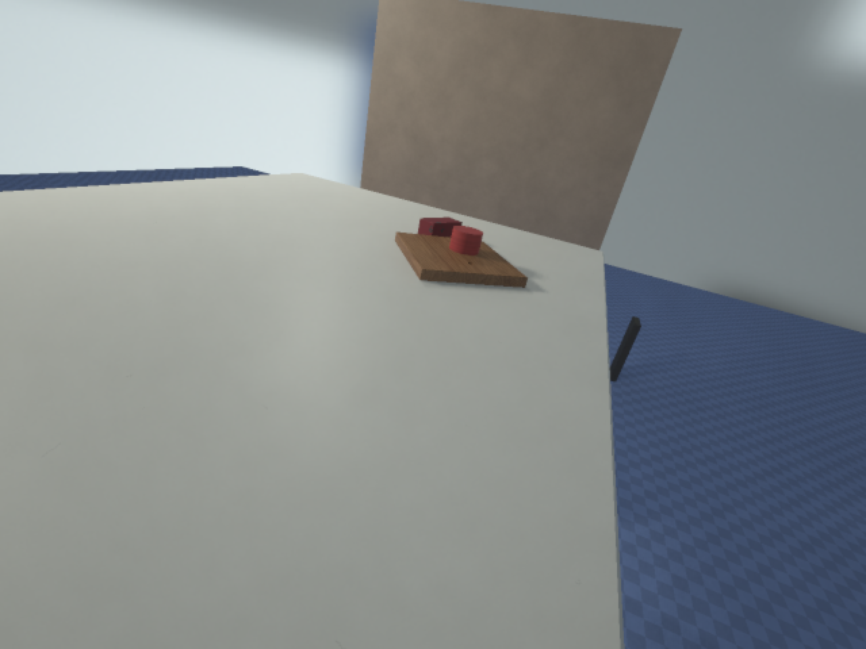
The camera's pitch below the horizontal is 26°.
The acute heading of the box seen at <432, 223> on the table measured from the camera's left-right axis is 45°.
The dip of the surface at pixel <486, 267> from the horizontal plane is 0°.
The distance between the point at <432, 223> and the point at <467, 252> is 7.5 centimetres.
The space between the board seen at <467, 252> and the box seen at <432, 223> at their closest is 0.7 centimetres.
